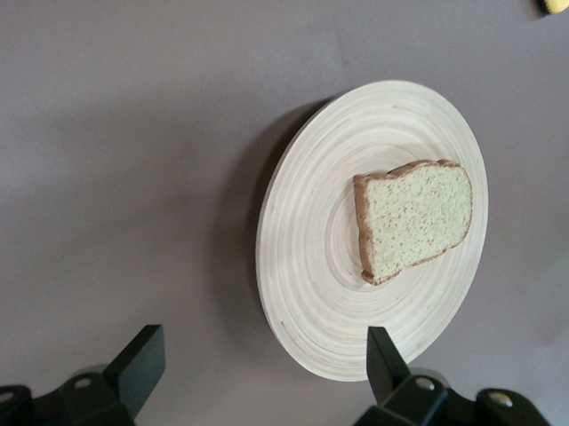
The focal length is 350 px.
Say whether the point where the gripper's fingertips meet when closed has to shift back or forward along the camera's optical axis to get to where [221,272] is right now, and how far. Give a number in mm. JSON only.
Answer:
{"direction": "forward", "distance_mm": 144}

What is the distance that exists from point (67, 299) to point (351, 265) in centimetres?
25.6

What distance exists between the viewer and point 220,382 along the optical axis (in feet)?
1.069

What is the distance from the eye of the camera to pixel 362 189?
334mm

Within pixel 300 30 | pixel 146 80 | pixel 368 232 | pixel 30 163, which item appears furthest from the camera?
pixel 368 232

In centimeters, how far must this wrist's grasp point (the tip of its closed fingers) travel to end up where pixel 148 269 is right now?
15.1

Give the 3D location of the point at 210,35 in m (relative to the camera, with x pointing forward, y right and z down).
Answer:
(0.267, -0.060, -0.142)

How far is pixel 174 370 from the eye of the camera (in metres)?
0.301

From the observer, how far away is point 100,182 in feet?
0.814

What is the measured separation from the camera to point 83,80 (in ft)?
0.763

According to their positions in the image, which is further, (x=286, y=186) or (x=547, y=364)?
(x=547, y=364)

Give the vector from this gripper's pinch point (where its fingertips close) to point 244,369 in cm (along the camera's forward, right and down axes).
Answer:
(17.3, -3.1, 8.8)

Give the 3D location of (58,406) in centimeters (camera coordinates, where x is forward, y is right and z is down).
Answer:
(9.9, -6.6, 5.5)

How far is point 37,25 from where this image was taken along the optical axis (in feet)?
0.710

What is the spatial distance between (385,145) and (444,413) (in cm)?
28.5

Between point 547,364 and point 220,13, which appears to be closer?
point 220,13

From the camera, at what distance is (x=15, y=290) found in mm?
234

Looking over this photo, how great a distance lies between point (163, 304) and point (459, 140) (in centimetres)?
34.2

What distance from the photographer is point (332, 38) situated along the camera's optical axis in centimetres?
32.2

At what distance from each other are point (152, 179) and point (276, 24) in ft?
0.551

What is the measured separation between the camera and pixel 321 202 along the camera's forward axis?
324mm

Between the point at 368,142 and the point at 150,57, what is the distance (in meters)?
0.203

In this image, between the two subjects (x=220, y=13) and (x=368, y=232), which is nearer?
(x=220, y=13)

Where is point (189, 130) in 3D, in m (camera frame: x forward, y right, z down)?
(0.273, -0.077, -0.068)

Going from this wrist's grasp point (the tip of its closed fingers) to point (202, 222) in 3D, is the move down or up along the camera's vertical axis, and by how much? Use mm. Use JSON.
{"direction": "up", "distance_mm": 58}

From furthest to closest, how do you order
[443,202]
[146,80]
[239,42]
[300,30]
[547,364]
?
[547,364] → [443,202] → [300,30] → [239,42] → [146,80]

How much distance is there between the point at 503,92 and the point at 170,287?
0.484m
